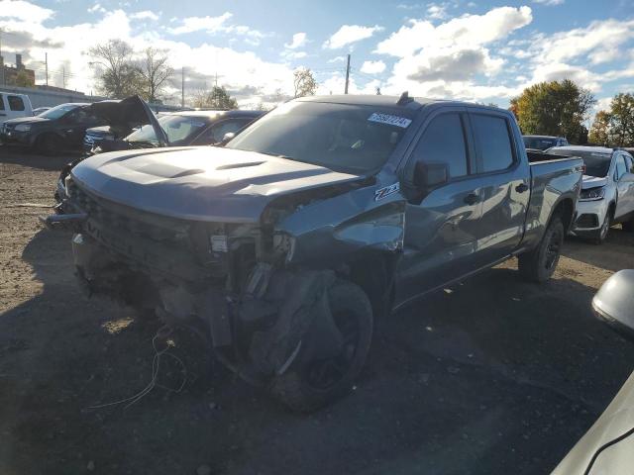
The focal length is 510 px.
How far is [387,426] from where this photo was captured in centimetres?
302

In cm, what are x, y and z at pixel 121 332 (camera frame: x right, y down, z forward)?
(-148, 72, 387)

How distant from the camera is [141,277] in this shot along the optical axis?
3.23 meters

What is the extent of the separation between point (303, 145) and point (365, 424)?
79.6 inches

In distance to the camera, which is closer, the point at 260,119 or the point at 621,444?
the point at 621,444

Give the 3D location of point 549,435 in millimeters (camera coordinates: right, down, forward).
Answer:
(1402, 1199, 3084)

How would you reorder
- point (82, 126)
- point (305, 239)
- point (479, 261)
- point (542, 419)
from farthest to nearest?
point (82, 126) → point (479, 261) → point (542, 419) → point (305, 239)

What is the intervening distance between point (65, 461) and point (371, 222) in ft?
6.75

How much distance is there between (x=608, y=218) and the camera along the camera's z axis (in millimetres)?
9227

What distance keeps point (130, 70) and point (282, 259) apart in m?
67.9

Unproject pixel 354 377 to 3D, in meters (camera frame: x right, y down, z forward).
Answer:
(0.23, 0.89, 3.23)

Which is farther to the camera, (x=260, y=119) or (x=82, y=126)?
(x=82, y=126)

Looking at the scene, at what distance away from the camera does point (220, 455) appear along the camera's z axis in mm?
2650

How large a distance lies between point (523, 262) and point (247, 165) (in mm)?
4011

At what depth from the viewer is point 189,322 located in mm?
2723

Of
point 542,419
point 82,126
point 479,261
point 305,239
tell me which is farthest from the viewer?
point 82,126

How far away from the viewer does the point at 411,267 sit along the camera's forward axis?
3.62 metres

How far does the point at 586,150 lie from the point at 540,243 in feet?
17.3

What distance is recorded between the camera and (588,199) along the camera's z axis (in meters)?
8.53

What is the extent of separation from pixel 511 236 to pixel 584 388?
5.41ft

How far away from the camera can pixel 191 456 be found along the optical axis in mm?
2629

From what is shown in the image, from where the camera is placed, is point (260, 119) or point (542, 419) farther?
point (260, 119)

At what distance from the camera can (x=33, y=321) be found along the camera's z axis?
3.96m
